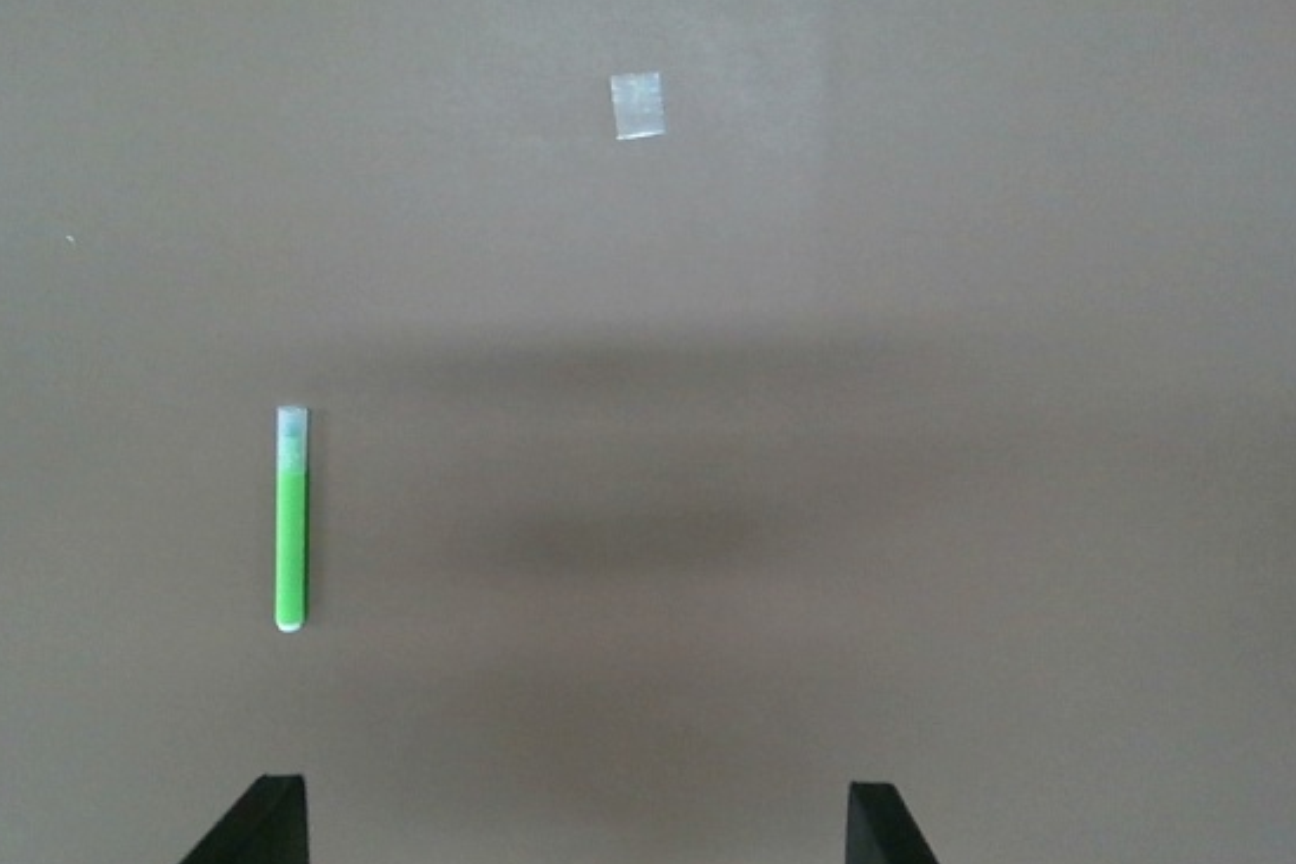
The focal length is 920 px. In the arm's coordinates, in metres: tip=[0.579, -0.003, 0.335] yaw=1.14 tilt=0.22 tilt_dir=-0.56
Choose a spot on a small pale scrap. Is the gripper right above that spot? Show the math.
Small pale scrap: at (638, 90)
Going straight down, the gripper lands at: (634, 379)
Error right in the picture ≈ 0.005 m
Error up in the picture ≈ 0.145 m
Picture right, in the arm's axes = (cos(yaw), sin(yaw)) = (cos(1.14), sin(1.14)) = (0.418, 0.909)
Picture up, in the arm's axes = (-sin(yaw), cos(yaw)) = (-0.909, 0.418)
Move = error right × picture right + error up × picture up = 0.005 × (0.418, 0.909) + 0.145 × (-0.909, 0.418) = (-0.130, 0.065) m
Target = tip + move = (0.579, -0.003) + (-0.130, 0.065) = (0.449, 0.062) m
Length of the move = √((-0.130)² + 0.065²) = 0.145 m
Lined up (within 0.02 m)? 0.145 ≥ 0.02, so no
